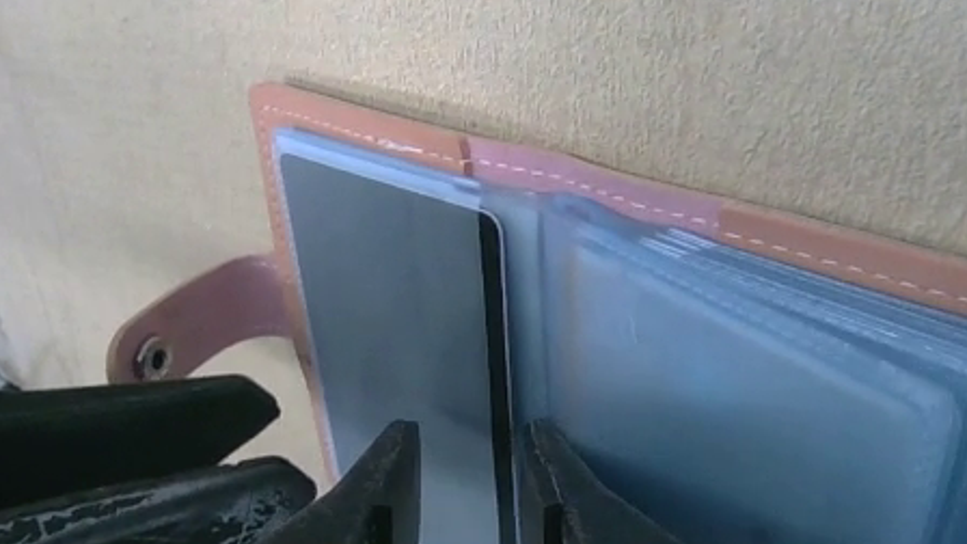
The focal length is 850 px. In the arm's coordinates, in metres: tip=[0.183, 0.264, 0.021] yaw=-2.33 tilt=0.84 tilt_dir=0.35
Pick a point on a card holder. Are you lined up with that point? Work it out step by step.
Card holder: at (829, 400)
Going straight down, the gripper lands at: (487, 425)
Offset right in the image ≈ 0.059 m
Offset up in the image ≈ 0.037 m
Image right, in the arm's axes = (cos(yaw), sin(yaw)) = (cos(-2.33), sin(-2.33)) = (-0.688, -0.725)
Image up, in the arm's axes = (-sin(yaw), cos(yaw)) = (0.725, -0.688)
Move = offset right × image right + offset up × image up = 0.059 × (-0.688, -0.725) + 0.037 × (0.725, -0.688) = (-0.014, -0.068) m
Goal = tip + move = (0.183, 0.264) + (-0.014, -0.068) = (0.169, 0.196) m
Length of the move = √((-0.014)² + (-0.068)²) = 0.069 m
Lined up (within 0.02 m)? 0.069 ≥ 0.02, so no
